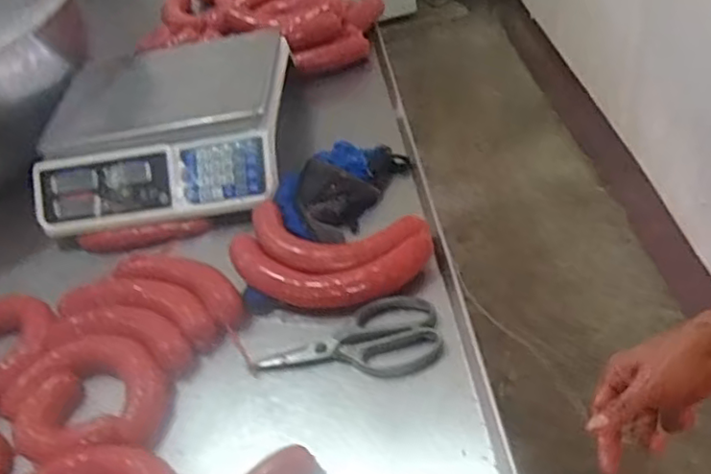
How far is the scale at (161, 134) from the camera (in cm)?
90.0
